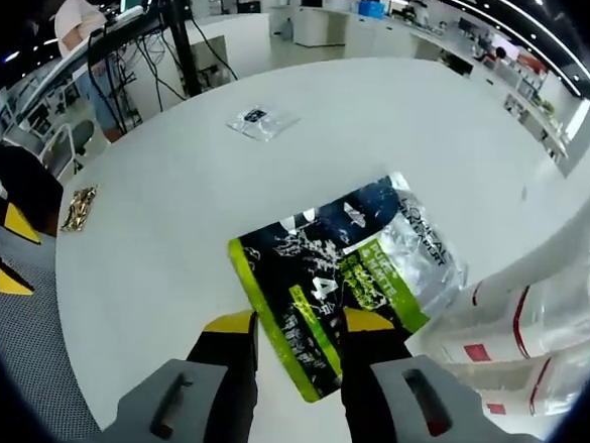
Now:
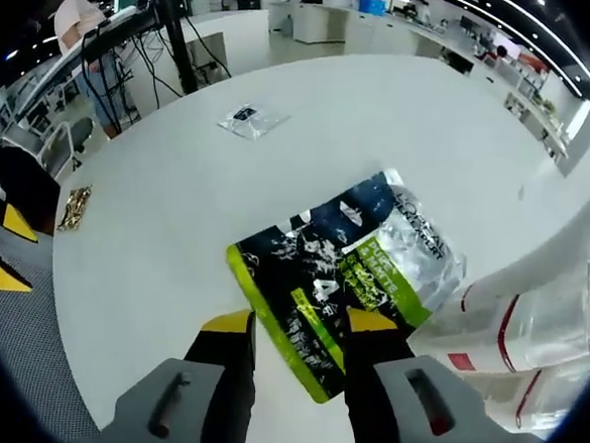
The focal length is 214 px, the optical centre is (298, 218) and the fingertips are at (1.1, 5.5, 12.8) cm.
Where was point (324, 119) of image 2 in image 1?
[331, 122]
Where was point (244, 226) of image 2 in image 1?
[247, 222]
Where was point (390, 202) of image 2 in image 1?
[395, 206]
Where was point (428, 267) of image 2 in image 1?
[429, 273]
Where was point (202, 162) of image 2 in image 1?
[210, 163]
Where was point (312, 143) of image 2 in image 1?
[320, 145]
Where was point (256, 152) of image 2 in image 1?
[264, 154]
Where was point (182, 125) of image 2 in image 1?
[186, 127]
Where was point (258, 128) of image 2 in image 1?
[269, 129]
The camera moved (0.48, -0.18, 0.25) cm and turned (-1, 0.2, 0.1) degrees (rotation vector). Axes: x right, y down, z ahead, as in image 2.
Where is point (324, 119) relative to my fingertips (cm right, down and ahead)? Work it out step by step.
In image 1: (331, 122)
Lens distortion: small
Without the rotation = (331, 122) rotated by (1, -0.2, -0.1) degrees = (330, 117)
Disparity in x = 330 - 324 = 6 px, too small to triangulate
Depth by eye: about 22.0 cm
Right of the camera: about 2.9 cm
Down from the camera: about -11.0 cm
Offset = (right, down, depth) - fingertips = (2.9, -11.0, 22.0) - (1.1, 5.5, 12.8) = (1.8, -16.5, 9.2) cm
Between the fingers? no
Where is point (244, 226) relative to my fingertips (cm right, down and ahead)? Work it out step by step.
In image 1: (247, 222)
Lens distortion: small
Without the rotation = (247, 222) rotated by (1, -0.2, -0.1) degrees = (246, 218)
Disparity in y = 218 - 226 = -8 px, too small to triangulate
Depth by eye: about 15.2 cm
Right of the camera = (x - centre x) * depth / focal length = (244 - 298) * 15.2 / 214 = -3.8 cm
Down from the camera = (y - centre y) * depth / focal length = (226 - 218) * 15.2 / 214 = 0.6 cm
Offset = (right, down, depth) - fingertips = (-3.8, 0.6, 15.2) - (1.1, 5.5, 12.8) = (-4.9, -4.9, 2.4) cm
Between the fingers? no
